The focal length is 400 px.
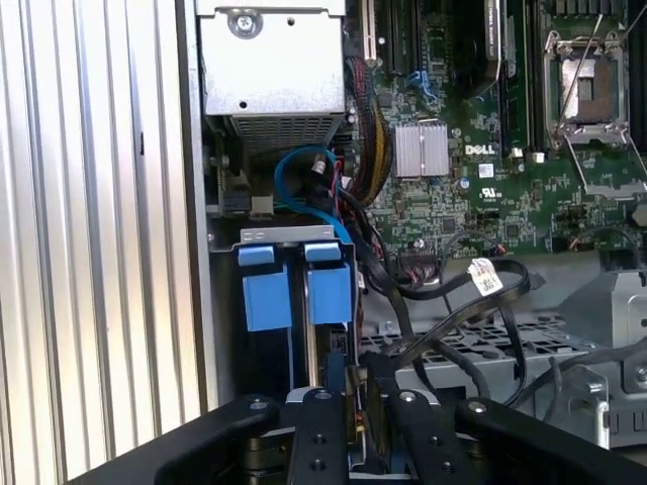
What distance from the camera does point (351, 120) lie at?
0.314 m

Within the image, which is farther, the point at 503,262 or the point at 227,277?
the point at 503,262

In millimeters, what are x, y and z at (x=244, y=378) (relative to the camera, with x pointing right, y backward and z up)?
(-52, -256, -84)

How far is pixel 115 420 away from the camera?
13.27 inches

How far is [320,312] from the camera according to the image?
192mm

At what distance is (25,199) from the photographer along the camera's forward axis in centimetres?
32.2

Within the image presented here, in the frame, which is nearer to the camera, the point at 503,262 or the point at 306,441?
the point at 306,441

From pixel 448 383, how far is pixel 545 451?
0.606 ft

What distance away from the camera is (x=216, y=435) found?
95 millimetres

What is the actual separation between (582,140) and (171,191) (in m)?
0.352

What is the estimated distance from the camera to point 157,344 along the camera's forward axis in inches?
13.35

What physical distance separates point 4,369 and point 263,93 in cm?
32.5

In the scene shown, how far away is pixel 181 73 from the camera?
0.553 feet

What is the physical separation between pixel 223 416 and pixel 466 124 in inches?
12.26

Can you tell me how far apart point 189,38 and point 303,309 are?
0.429ft

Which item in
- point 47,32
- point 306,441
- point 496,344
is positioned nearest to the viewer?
point 306,441

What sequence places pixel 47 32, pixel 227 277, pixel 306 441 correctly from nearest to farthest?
pixel 306 441, pixel 227 277, pixel 47 32

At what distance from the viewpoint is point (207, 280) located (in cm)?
17.4

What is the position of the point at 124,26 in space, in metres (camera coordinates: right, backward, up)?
(-0.166, -0.329, 0.184)

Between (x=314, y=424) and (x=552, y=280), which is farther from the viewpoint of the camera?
(x=552, y=280)

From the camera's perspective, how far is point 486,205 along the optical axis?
34.1 cm

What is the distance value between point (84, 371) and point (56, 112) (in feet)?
0.708

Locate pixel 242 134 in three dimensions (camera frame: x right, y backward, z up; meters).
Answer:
(-0.043, -0.208, 0.059)
